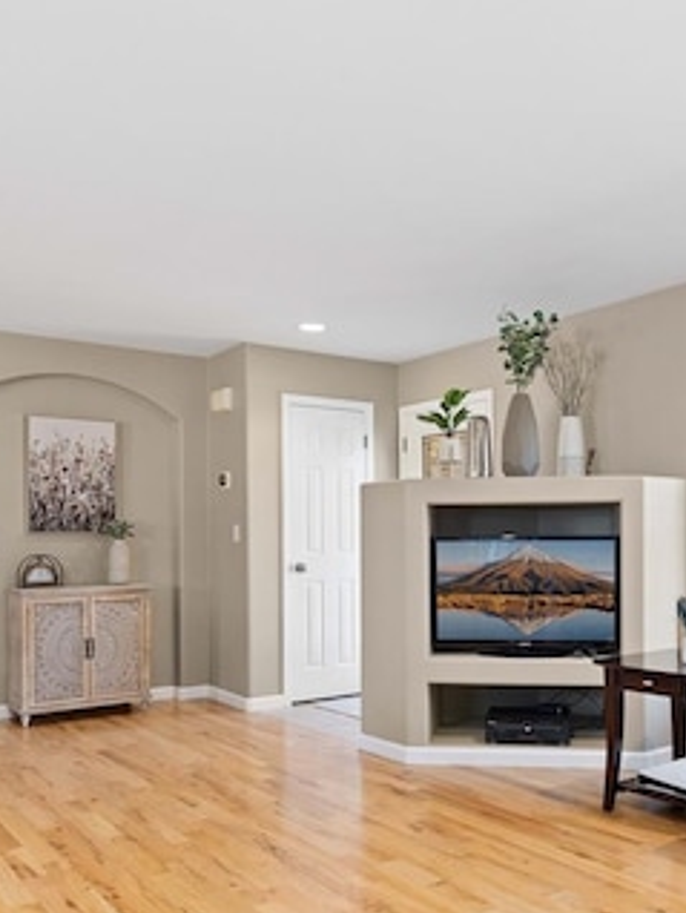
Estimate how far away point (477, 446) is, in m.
4.973
